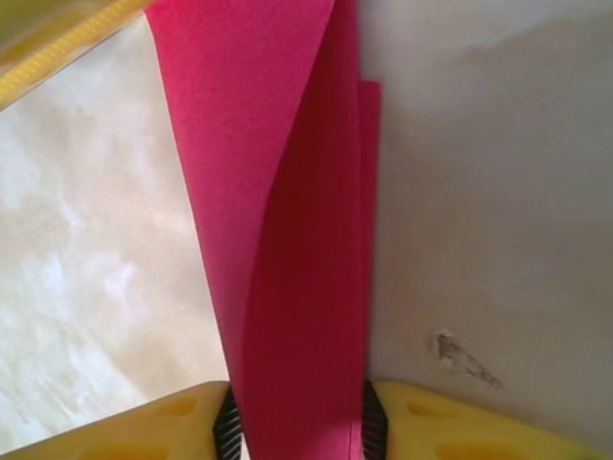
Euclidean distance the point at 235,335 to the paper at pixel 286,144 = 3.9 centimetres
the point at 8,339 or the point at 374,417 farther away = the point at 8,339
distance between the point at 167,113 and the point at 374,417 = 6.6 centimetres
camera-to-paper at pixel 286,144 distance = 8.3 centimetres
